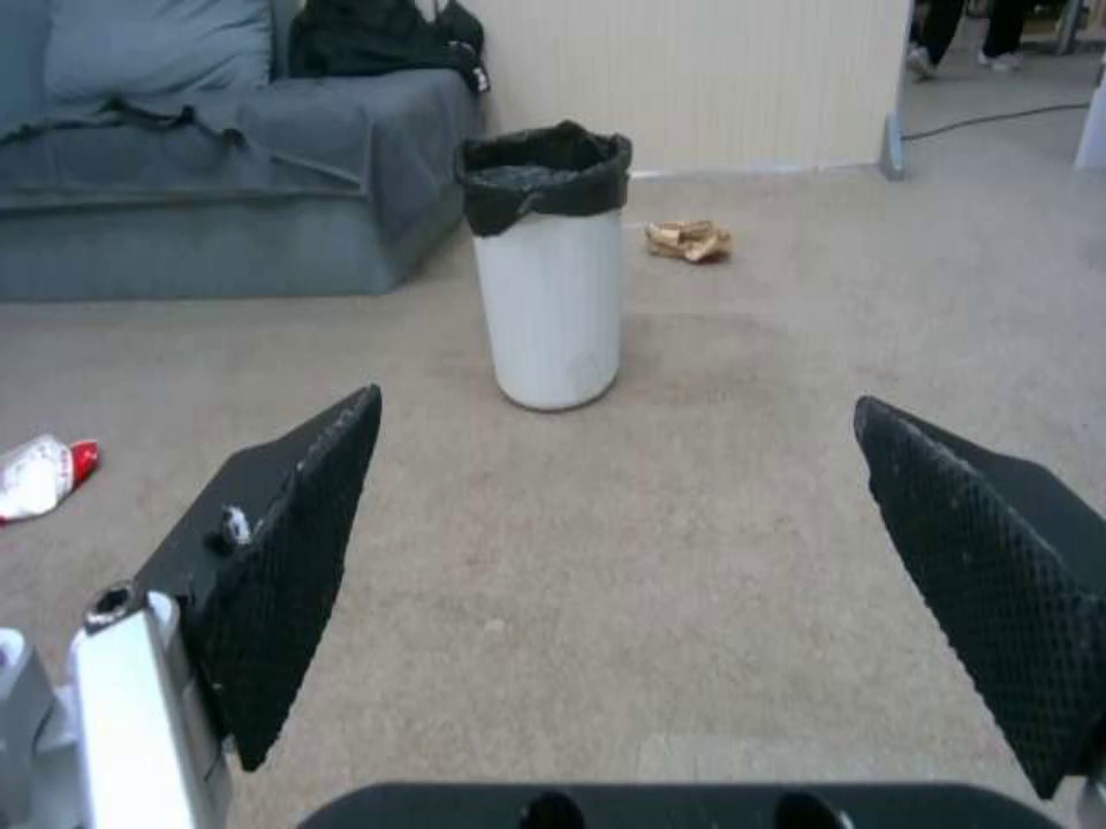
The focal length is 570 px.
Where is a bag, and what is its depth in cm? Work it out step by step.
Position in the image: (528, 185)
Edge pixels: (465, 191), (632, 157)
Size in the image = sqrt((632 - 465)^2 + (191 - 157)^2) = 170 px
Real size: about 22.1 cm
Distance = focal length * real size / size in the image = 570 * 22.1 / 170 = 74.1 cm
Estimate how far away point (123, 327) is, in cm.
122.3
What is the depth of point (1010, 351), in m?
0.86
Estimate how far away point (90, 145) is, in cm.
116.3
